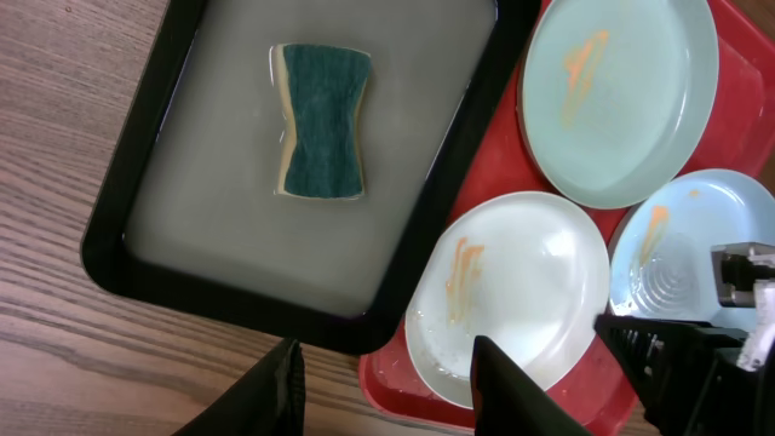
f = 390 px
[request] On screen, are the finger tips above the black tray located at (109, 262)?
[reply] no
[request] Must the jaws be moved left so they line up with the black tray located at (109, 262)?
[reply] yes
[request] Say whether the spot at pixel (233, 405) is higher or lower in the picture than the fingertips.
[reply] lower
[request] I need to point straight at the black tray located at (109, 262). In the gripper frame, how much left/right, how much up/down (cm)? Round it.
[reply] left 16 centimeters, down 5 centimeters
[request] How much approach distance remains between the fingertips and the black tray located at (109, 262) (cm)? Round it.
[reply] 12 centimeters
